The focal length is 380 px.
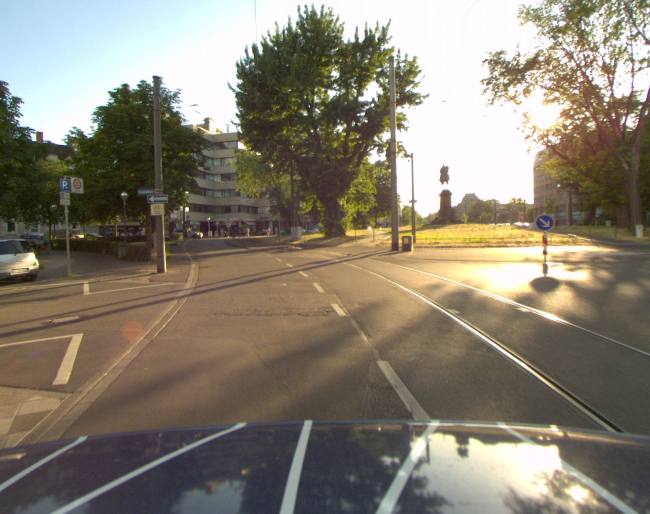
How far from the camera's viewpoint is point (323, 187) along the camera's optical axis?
34.2 meters

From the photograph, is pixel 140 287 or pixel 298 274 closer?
pixel 140 287

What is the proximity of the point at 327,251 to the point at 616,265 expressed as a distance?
1427cm

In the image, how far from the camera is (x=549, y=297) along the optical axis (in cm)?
796

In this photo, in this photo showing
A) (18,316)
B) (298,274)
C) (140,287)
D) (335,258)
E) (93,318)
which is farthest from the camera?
(335,258)

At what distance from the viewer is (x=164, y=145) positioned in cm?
2135

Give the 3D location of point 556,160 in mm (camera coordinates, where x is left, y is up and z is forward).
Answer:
(-23714, 9989, 39118)

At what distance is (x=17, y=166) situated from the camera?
13.7 meters

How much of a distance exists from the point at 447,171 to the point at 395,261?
53.1 meters

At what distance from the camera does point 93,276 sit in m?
14.2

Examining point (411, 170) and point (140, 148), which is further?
point (411, 170)

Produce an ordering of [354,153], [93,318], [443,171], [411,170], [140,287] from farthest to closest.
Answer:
[443,171] → [354,153] → [411,170] → [140,287] → [93,318]

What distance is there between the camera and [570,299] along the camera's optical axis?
773 cm

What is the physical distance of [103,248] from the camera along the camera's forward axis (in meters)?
24.8

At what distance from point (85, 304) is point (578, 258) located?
17212 millimetres

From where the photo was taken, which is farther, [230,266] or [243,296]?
[230,266]

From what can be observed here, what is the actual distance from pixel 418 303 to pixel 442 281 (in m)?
3.09

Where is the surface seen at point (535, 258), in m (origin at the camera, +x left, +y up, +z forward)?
(-8.40, -0.01, 15.46)

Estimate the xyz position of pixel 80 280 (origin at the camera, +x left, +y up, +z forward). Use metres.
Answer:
(8.77, -0.83, 13.16)

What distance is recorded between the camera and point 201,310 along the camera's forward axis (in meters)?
8.04

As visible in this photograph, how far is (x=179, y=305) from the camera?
343 inches

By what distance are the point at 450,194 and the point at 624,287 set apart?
57.5 m

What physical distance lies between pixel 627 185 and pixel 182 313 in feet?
117
